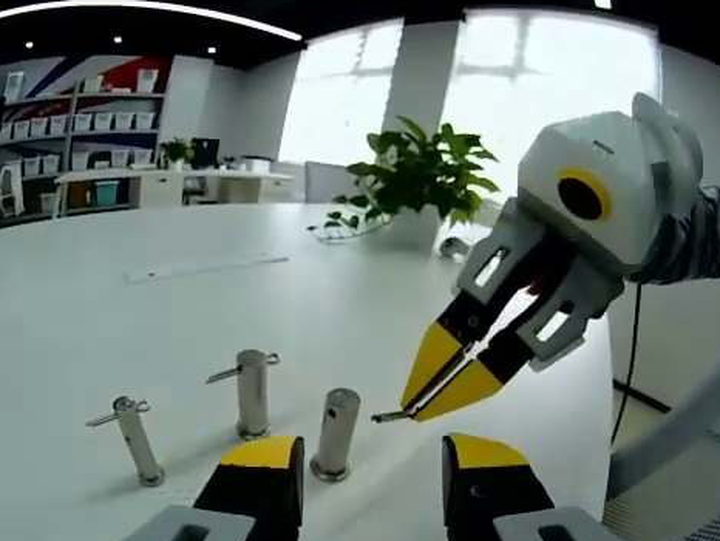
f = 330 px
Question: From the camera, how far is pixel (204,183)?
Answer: roughly 155.1 inches

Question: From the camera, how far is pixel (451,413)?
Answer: roughly 10.4 inches

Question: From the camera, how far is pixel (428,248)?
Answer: roughly 36.3 inches

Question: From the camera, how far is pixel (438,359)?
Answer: roughly 6.3 inches

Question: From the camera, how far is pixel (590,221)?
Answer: roughly 4.4 inches

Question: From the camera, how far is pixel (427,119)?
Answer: roughly 108.3 inches

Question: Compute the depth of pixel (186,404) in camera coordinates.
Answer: roughly 8.3 inches

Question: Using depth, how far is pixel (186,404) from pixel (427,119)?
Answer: roughly 119.6 inches

